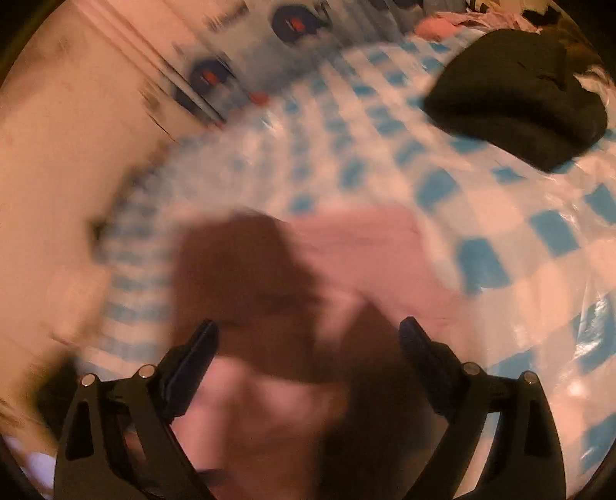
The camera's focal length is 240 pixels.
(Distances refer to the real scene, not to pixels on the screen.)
distance pixel (470, 144) and pixel (346, 83)
Answer:
0.479 metres.
Between pixel (182, 121) and pixel (470, 144), which is nearer the lens?
Answer:
Pixel (470, 144).
Give me the range from the camera to pixel (346, 83).
Answer:
0.580 metres.
Which sits in front relative to the camera, pixel (130, 154) or pixel (383, 128)?
Answer:
Pixel (383, 128).
For this image, determine the depth of pixel (369, 134).
Answer:
0.442 metres.
How far is pixel (482, 196) from me, looking through this camera?
Answer:
0.236 metres.
How far is pixel (182, 121) to pixel (369, 134)?
Answer:
1.170 metres.
